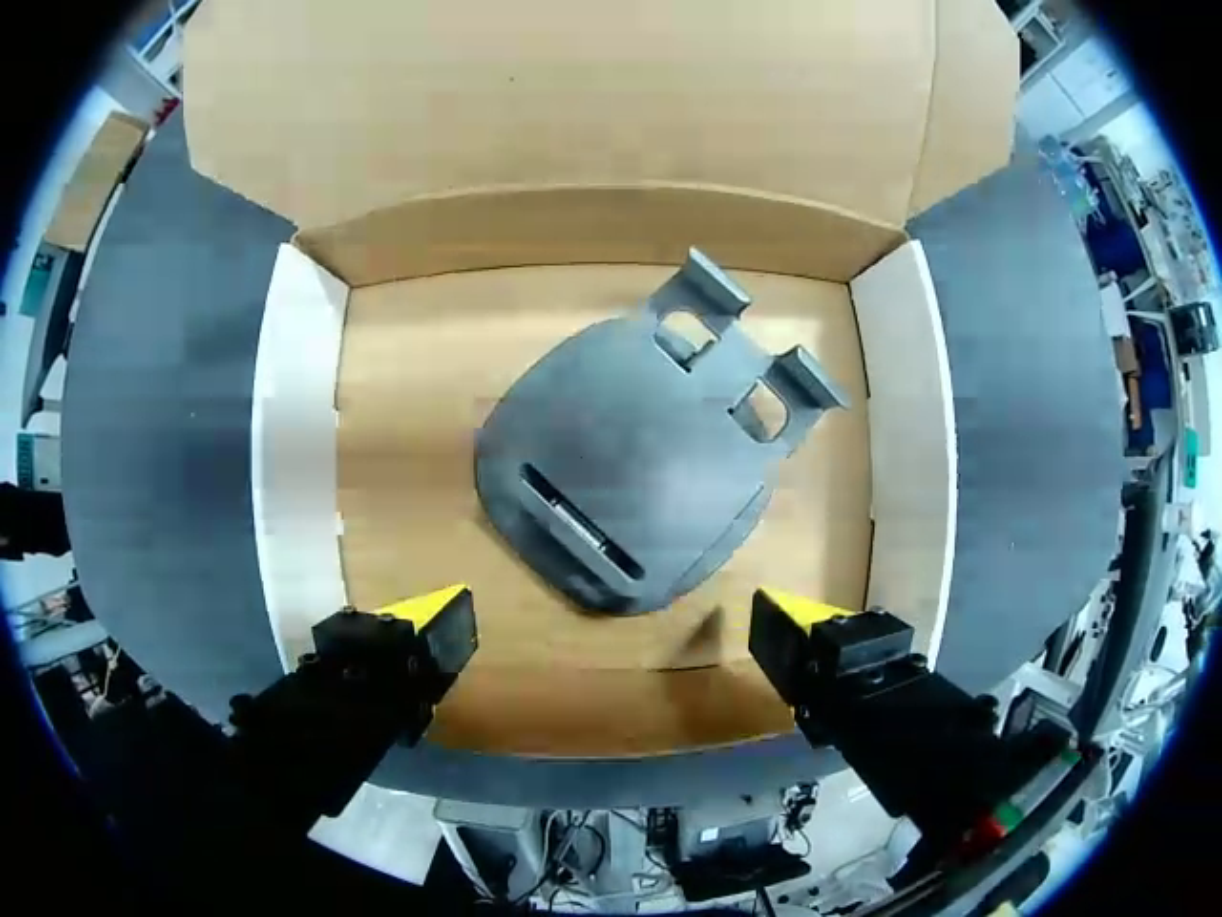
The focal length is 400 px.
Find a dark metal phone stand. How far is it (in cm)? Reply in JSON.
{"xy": [631, 469], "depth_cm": 9.7}
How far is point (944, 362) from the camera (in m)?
0.083
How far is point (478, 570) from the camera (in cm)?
11.3
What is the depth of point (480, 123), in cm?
6.9
